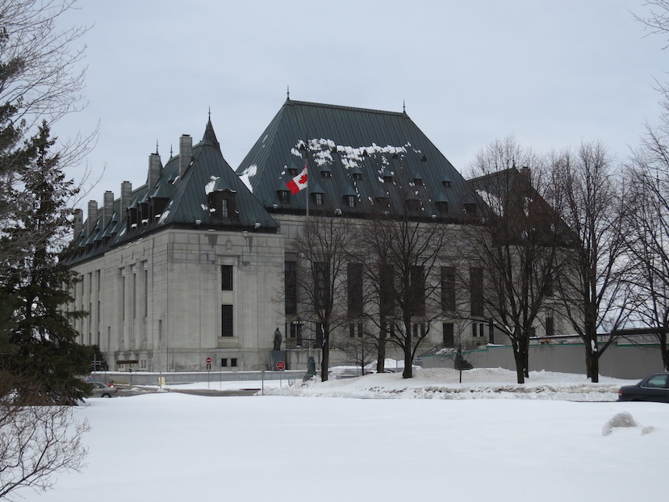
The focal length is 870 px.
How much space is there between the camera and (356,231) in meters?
56.5

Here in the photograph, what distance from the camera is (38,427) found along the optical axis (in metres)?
20.8

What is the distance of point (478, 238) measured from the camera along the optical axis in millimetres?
45608

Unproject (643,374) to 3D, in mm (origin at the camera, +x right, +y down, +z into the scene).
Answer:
(16975, 6759, 47558)

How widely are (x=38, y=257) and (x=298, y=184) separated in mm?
36226

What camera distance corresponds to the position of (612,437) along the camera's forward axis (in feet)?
51.8

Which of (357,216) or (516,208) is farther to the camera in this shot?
(357,216)

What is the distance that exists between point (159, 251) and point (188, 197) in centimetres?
559

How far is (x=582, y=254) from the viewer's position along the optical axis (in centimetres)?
4195

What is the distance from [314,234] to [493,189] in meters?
16.1

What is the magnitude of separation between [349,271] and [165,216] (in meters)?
25.2

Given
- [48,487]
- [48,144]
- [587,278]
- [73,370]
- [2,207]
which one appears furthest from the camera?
[587,278]

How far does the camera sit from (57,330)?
32.7 metres

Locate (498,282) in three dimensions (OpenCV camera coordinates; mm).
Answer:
(8427, 1598, 44657)

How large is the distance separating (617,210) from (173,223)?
4450cm

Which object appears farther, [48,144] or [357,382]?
[357,382]

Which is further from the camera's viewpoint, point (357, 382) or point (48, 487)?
point (357, 382)

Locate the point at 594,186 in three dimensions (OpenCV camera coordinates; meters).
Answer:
(12.98, -3.21, 43.31)

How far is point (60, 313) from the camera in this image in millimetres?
34764

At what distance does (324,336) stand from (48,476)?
1619 inches

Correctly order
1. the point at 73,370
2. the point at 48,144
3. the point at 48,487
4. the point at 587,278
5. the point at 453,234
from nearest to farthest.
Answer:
1. the point at 48,487
2. the point at 48,144
3. the point at 73,370
4. the point at 587,278
5. the point at 453,234

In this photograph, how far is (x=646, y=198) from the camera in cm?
4187

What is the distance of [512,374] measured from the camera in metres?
49.0
